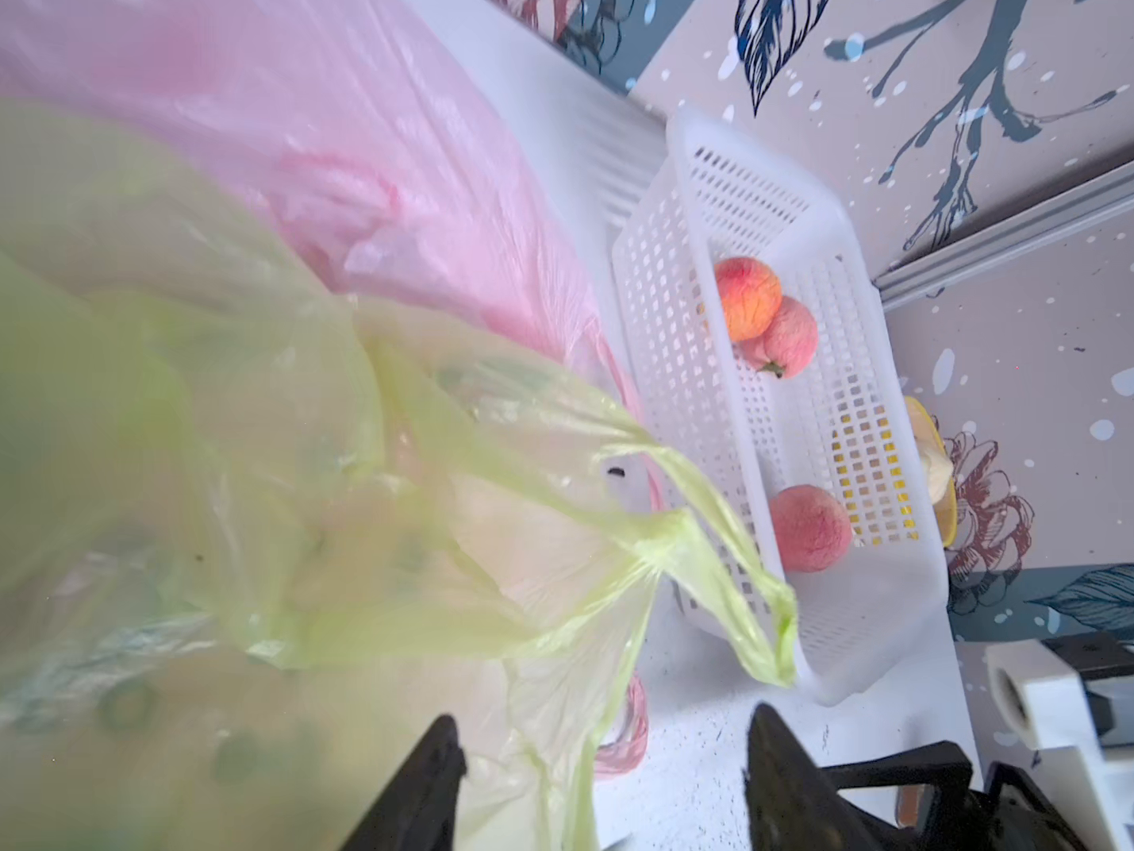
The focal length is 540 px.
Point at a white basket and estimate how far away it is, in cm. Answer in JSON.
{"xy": [771, 433], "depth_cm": 50.6}
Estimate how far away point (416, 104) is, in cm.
27.6
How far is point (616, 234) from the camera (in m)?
0.43
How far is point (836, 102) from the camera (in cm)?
58.3
